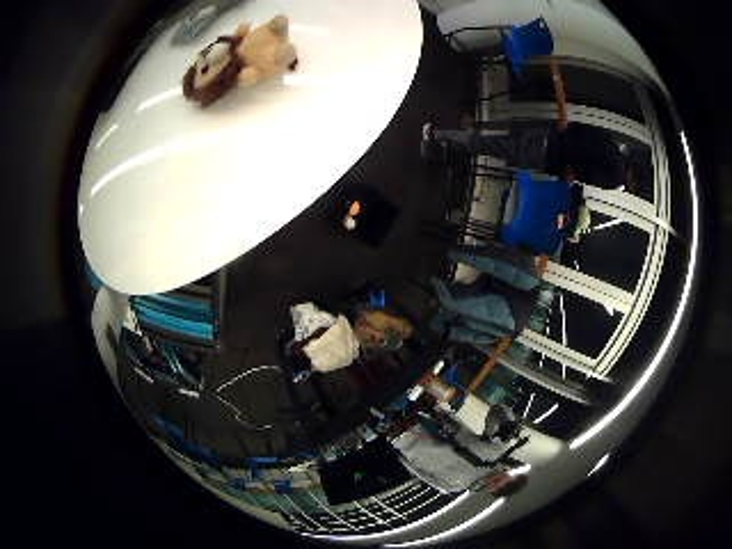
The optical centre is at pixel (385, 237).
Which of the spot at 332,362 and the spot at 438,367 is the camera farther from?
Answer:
spot at 332,362
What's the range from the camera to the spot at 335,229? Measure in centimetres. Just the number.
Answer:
107.2
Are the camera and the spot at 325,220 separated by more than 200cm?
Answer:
no
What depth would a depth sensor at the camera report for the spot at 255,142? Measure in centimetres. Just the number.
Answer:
18.0
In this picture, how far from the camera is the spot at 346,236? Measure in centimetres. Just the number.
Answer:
113.3
